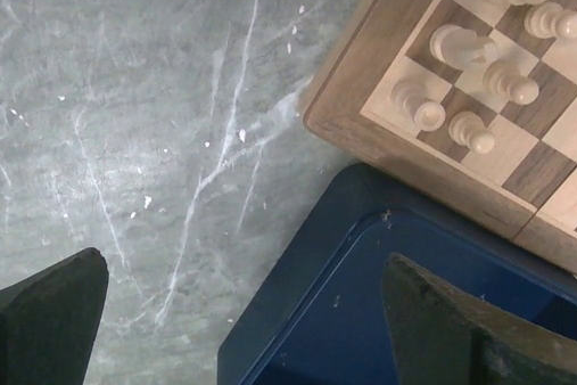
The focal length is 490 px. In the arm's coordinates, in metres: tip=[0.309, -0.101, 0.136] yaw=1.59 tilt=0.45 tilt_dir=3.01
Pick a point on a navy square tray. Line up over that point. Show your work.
Navy square tray: at (316, 353)
Going straight down, the gripper lands at: (234, 124)
Offset right in the picture ~ 0.057 m
Offset up in the picture ~ -0.171 m
Picture right, in the arm's axes = (cos(yaw), sin(yaw)) = (cos(1.59), sin(1.59)) = (-0.019, 1.000)
Picture up, in the arm's axes = (-sin(yaw), cos(yaw)) = (-1.000, -0.019)
Move = offset right * picture right + offset up * picture up = 0.057 * (-0.019, 1.000) + (-0.171) * (-1.000, -0.019) = (0.170, 0.060) m
Goal = tip + move = (0.309, -0.101) + (0.170, 0.060) = (0.479, -0.041) m
Length of the move = sqrt(0.170**2 + 0.060**2) = 0.180 m
Lined up to begin with (within 0.02 m)? 0.180 >= 0.02, so no
